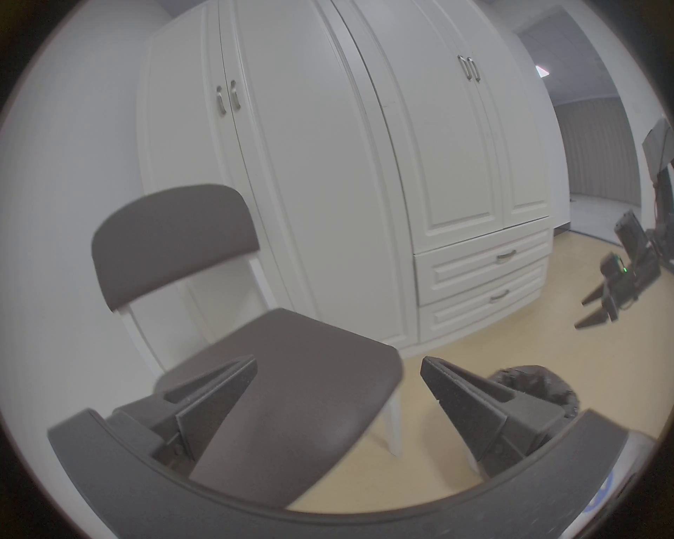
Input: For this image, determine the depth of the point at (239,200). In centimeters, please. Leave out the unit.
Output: 40.6
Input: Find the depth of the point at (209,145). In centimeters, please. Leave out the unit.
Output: 38.8
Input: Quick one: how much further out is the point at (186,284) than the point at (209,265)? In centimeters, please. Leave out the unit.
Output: 15.6
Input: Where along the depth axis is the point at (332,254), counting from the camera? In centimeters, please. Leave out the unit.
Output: 51.4
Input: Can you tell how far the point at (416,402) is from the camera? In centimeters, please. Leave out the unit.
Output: 49.6
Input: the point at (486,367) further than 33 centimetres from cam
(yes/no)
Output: yes
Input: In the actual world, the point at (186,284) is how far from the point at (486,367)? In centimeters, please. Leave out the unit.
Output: 112.0
